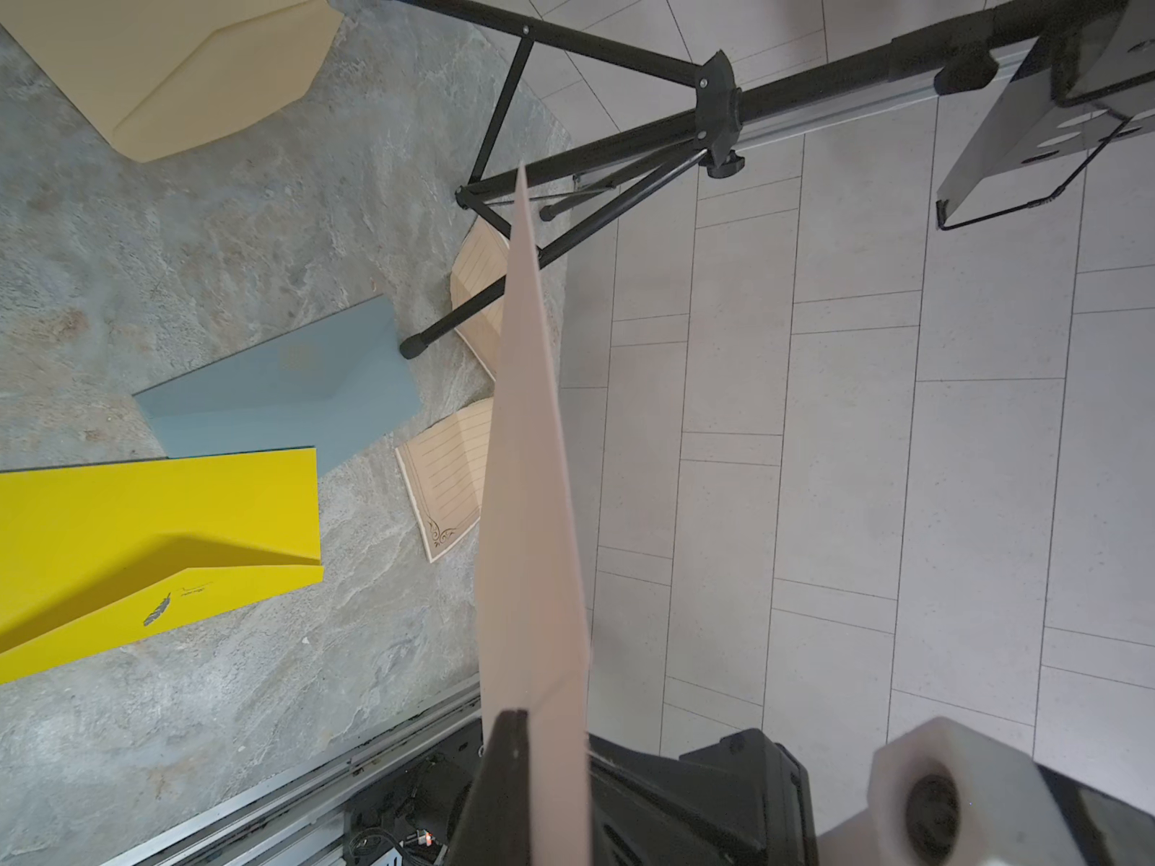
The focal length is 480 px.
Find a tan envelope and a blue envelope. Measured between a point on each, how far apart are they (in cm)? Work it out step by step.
Tan envelope: pixel (161, 68), depth ≈ 30.4 cm
Blue envelope: pixel (296, 383), depth ≈ 39.0 cm
Gap in the image plane ≈ 17.9 cm
Depth gap = 39.0 − 30.4 = 8.6 cm
Straight-line distance = √(gap in the image plane² + depth gap²) = √(17.9² + 8.6²) = 19.9 cm
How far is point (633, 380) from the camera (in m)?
0.731
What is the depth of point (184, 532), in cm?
33.3
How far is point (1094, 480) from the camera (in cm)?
47.0
